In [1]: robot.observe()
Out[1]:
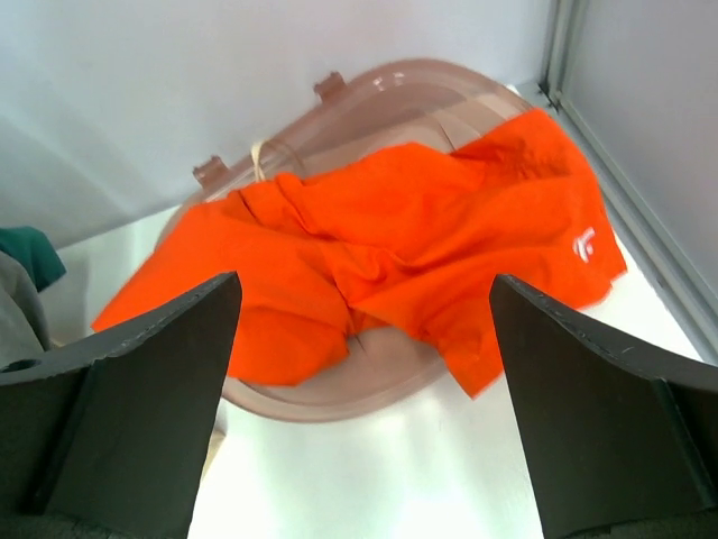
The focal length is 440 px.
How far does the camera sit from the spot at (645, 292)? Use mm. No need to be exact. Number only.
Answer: 452
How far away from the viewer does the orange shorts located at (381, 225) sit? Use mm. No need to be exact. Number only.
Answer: 465
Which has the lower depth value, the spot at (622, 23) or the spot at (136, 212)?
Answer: spot at (622, 23)
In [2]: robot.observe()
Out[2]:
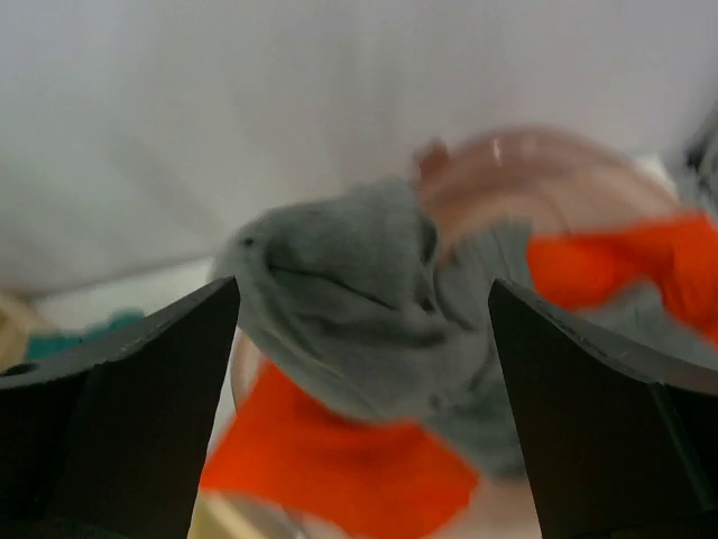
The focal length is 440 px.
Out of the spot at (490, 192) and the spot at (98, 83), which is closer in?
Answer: spot at (98, 83)
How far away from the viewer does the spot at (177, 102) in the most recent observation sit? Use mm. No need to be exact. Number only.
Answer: 381
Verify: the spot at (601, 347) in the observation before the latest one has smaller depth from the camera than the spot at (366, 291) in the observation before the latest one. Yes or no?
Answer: yes
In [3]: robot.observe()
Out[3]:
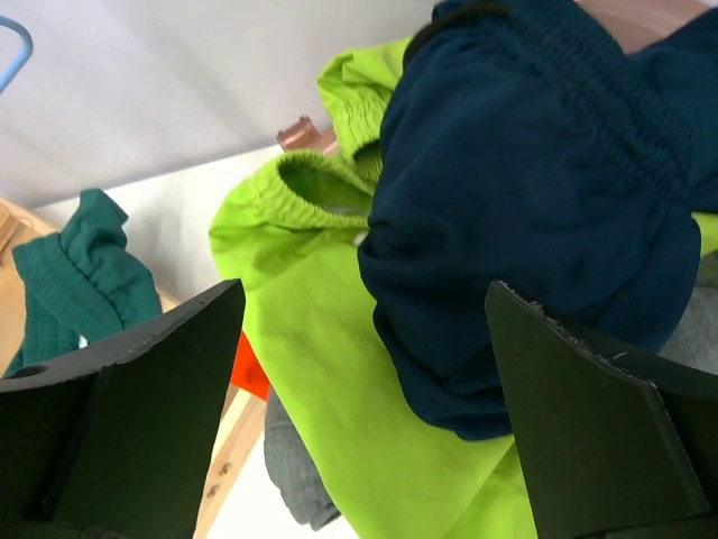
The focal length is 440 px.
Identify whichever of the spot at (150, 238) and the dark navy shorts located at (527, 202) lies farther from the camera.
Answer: spot at (150, 238)
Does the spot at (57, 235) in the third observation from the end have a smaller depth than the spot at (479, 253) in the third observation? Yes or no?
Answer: no
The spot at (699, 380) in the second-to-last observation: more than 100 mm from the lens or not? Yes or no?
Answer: no
